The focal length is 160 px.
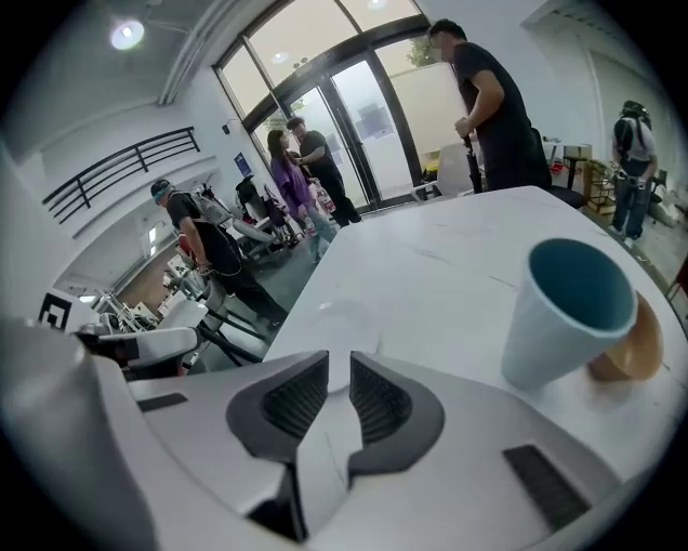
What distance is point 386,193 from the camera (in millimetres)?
2527

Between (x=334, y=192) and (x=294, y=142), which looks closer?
(x=334, y=192)

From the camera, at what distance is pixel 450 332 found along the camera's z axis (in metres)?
0.173

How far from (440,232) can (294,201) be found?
1512 mm

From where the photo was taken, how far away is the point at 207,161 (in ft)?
8.084

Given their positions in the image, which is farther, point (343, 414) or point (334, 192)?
point (334, 192)

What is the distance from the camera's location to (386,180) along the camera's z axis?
237.9 cm

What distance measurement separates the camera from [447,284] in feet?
0.741

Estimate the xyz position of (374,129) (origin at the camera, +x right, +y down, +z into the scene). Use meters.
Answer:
(0.465, -2.155, 1.891)

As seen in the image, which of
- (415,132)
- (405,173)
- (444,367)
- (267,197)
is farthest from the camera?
(267,197)

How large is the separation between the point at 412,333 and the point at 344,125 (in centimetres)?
293.8

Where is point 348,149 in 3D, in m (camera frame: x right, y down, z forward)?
(0.084, -1.985, 2.188)

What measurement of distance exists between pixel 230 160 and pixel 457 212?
13.239 feet

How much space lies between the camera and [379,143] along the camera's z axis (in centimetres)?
201.6

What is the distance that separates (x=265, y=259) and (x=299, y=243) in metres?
0.768

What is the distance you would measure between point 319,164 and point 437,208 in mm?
1837

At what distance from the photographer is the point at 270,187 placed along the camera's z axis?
281.9 centimetres

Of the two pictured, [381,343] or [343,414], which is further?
[381,343]

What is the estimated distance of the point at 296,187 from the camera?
1.447 metres

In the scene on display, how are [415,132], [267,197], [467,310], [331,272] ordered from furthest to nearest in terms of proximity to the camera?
1. [267,197]
2. [415,132]
3. [331,272]
4. [467,310]

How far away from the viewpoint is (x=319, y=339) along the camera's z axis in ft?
0.821

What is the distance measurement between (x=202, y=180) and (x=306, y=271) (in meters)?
3.712

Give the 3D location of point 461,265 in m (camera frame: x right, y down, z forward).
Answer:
(0.195, -0.015, 0.237)
